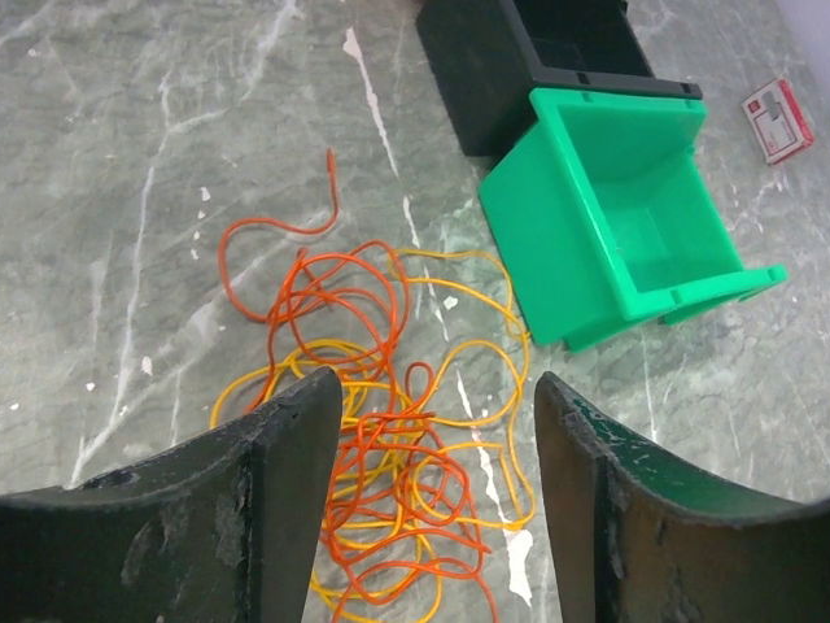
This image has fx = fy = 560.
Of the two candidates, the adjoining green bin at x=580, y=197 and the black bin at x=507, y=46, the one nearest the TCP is the adjoining green bin.
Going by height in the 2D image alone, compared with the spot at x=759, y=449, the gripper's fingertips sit higher.
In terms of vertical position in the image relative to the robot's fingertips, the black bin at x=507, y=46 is further up.
